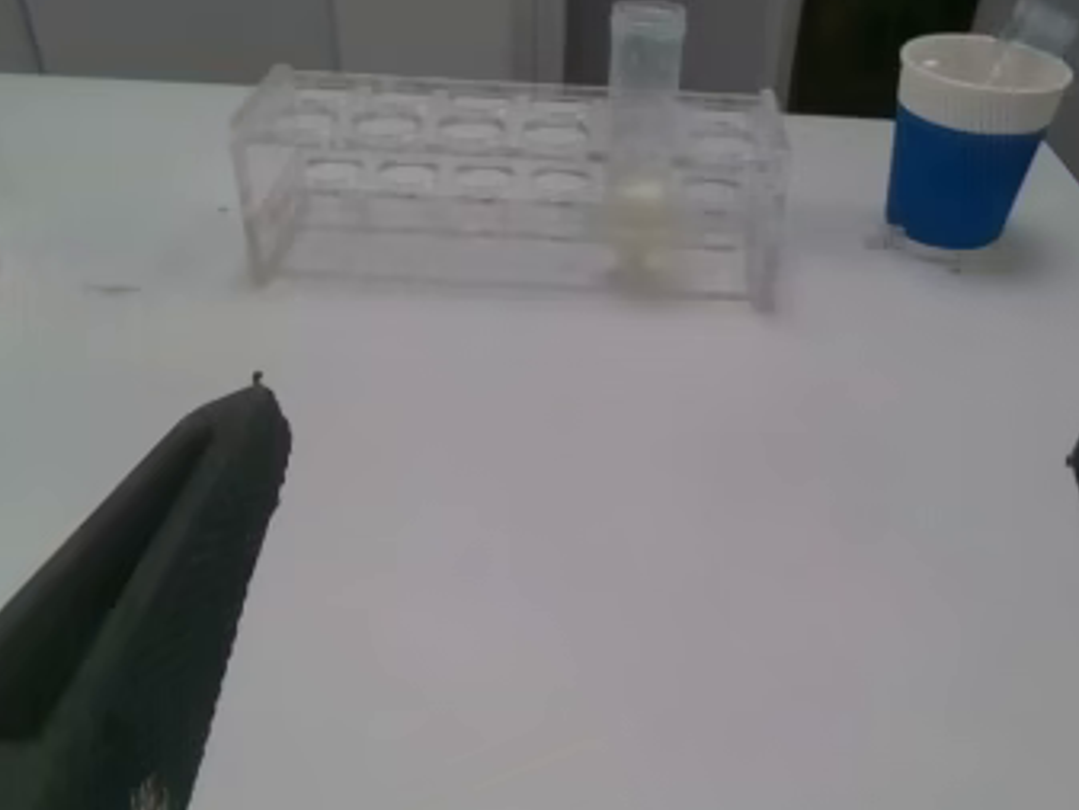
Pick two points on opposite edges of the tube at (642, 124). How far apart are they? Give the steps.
True size: about 12.3 cm
Opposite edges: (640, 292), (645, 1)
Apparent size = sqrt((645 - 640)^2 + (292 - 1)^2) = 291 px
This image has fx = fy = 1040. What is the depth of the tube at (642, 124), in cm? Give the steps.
Depth = focal length * true size / apparent size = 1040 * 12.3 / 291 = 44.0 cm
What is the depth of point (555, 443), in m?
0.39
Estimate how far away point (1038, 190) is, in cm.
58.7
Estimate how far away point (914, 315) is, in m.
0.47
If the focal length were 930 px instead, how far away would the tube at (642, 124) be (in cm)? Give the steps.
Depth = focal length * true size / apparent size = 930 * 12.3 / 291 = 39.3 cm
